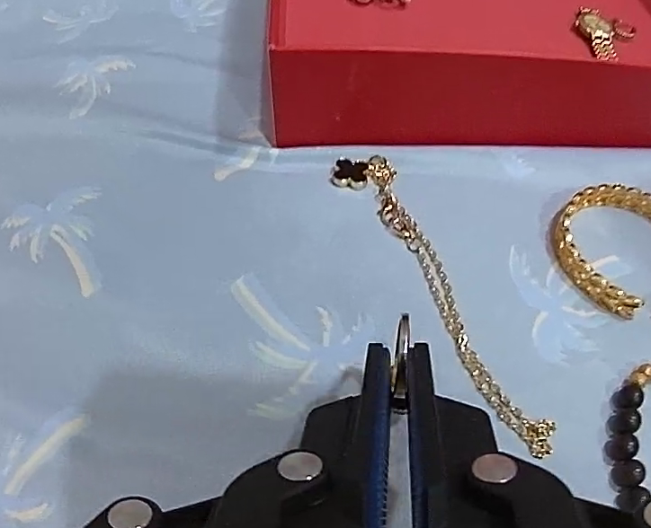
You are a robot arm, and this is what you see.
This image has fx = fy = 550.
Distance from camera to pixel (262, 120): does it exceed 33 cm? Yes or no?

no

If you stretched a string from pixel (315, 154) straight to pixel (346, 231), how long would it be? In centimeters, please.

3.9 cm or so.

Report the depth value at pixel (346, 231). In centimeters, please.

I'd say 18.2 cm.

How much depth separates pixel (415, 307) from pixel (629, 207)? In centimeters, please.

Roughly 2.5 cm farther from the camera.

Say whether pixel (346, 362) is located less than 40 cm from the camera that shot this. Yes or no?

yes

Depth estimate for pixel (256, 207), please. In centimeters, please.

It's about 18.8 cm away.

